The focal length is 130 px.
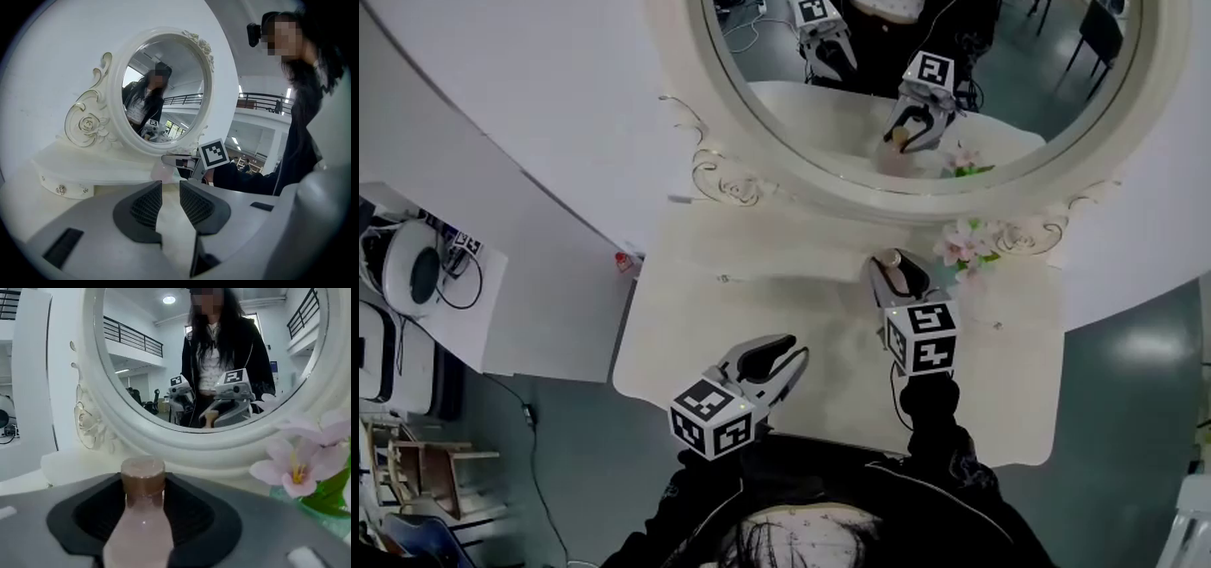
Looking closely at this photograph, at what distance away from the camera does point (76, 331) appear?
21.1 centimetres

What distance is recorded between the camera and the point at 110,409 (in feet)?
0.697

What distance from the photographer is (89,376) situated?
22.3 centimetres

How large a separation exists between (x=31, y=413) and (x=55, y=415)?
0.181 m

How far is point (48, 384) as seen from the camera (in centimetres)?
58.6

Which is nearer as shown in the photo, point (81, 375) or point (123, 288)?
point (81, 375)

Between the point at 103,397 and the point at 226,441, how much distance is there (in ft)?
0.705

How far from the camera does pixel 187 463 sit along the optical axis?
0.562ft

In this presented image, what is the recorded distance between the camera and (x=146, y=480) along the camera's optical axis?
91 millimetres

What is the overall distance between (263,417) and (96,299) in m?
0.435

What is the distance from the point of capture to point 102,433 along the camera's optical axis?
265 mm

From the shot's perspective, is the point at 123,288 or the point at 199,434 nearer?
the point at 199,434

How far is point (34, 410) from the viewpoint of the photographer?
0.538 m

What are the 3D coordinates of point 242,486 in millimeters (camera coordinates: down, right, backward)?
(68, 79, -146)

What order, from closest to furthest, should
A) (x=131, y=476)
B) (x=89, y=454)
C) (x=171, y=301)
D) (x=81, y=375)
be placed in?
1. (x=131, y=476)
2. (x=81, y=375)
3. (x=89, y=454)
4. (x=171, y=301)

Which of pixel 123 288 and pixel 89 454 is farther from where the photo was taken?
pixel 123 288

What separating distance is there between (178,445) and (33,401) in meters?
0.982

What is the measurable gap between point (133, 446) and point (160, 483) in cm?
12.8

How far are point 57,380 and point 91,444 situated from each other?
1.678ft

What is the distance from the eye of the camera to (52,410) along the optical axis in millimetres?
639

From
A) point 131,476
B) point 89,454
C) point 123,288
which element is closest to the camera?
point 131,476

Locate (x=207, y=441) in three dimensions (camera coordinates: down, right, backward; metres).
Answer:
(0.017, 0.039, -0.163)

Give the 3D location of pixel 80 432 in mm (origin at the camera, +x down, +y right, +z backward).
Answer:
(19, -260, -302)
